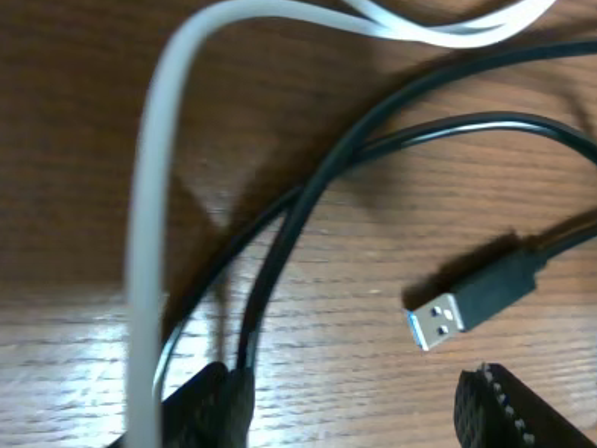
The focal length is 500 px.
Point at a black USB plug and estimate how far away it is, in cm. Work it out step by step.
Location: (492, 287)
Edge pixels: (415, 335), (540, 258)
Apparent span = sqrt((540 - 415)**2 + (335 - 258)**2) = 147 px
Real span ~ 4.2 cm
Distance = focal length * real span / apparent span = 500 * 4.2 / 147 = 14.3 cm
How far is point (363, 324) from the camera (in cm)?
13.2
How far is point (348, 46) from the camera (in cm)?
10.8
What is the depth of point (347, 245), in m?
0.123
